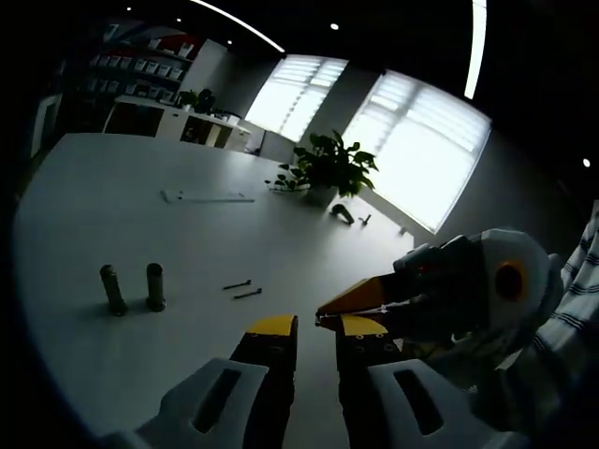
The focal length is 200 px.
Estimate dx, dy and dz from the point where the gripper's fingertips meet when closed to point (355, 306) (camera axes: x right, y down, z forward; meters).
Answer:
(0.024, -0.008, 0.007)

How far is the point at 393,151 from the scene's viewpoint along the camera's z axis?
90.53 inches

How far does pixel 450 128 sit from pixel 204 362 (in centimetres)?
293.1

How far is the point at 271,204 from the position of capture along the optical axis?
26.14 inches

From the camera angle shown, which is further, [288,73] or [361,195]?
[288,73]

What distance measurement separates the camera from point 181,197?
40.2 cm

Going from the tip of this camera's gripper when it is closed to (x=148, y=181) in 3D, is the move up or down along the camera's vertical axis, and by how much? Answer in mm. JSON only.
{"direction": "up", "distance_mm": 180}

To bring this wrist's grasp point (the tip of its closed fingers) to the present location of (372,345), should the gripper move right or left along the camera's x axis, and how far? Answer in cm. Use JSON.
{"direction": "right", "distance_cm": 2.2}

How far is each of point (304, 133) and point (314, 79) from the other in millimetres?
1137

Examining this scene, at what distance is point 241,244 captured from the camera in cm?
39.1

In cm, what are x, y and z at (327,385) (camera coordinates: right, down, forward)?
(1.8, 21.3, 20.9)

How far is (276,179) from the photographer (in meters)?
0.983

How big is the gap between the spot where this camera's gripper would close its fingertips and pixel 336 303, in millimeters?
18

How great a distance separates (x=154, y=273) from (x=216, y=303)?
10.9 centimetres

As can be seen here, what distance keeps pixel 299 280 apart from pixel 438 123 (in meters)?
2.708

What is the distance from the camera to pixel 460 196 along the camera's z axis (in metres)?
1.915

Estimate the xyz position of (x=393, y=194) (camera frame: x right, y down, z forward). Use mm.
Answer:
(1020, -453, 2374)

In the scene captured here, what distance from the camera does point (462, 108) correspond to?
170.8 centimetres

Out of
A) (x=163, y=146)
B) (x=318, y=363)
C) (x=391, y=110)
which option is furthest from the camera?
(x=391, y=110)

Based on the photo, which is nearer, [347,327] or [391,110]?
[347,327]

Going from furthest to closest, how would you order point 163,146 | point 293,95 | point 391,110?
point 293,95 > point 391,110 > point 163,146

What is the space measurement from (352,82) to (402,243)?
2589 mm

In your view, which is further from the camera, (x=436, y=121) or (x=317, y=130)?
(x=317, y=130)

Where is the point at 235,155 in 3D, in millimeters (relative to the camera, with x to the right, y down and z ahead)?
(-440, -416, 1005)

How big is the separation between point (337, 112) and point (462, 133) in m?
1.811

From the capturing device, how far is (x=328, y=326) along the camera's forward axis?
0.408 feet

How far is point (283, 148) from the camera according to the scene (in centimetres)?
175.1
